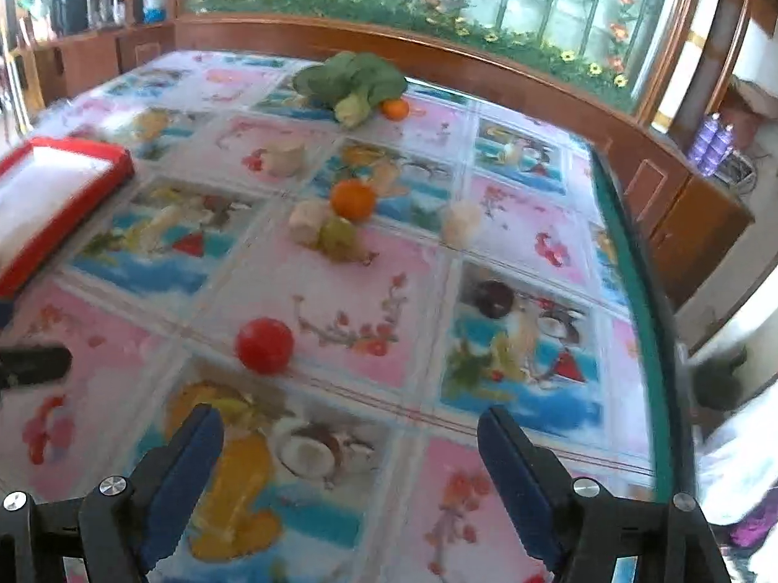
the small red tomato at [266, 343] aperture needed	1.2 inches
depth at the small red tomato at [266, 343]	7.7 inches
